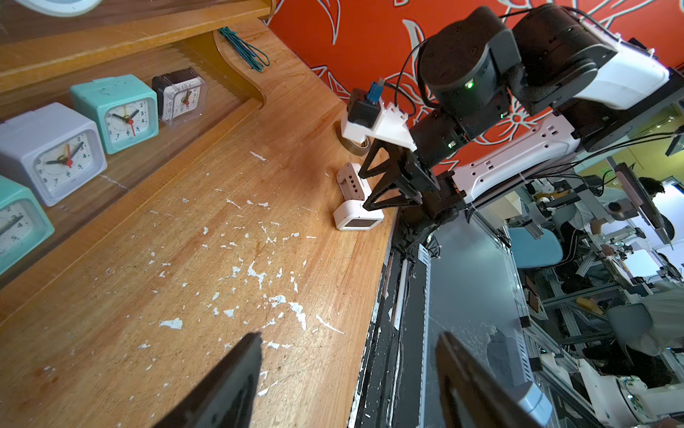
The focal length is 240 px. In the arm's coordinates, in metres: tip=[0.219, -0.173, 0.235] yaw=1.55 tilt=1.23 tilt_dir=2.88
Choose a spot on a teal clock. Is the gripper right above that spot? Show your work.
Teal clock: at (117, 101)
Going straight down, the gripper lands at: (218, 388)
Gap right in the image ≈ -0.176 m
Gap up in the image ≈ 0.200 m
Image right, in the arm's axes = (cos(yaw), sin(yaw)) = (cos(1.55), sin(1.55)) = (0.021, 1.000)
Image up, in the arm's axes = (-sin(yaw), cos(yaw)) = (-1.000, 0.021)
Move = gap right × image right + gap up × image up = -0.176 × (0.021, 1.000) + 0.200 × (-1.000, 0.021) = (-0.204, -0.172) m
Goal = tip + move = (0.219, -0.173) + (-0.204, -0.172) = (0.015, -0.345) m
Distance to move = √((-0.204)² + (-0.172)²) = 0.267 m
Lined up (within 0.02 m)? 0.267 ≥ 0.02, so no
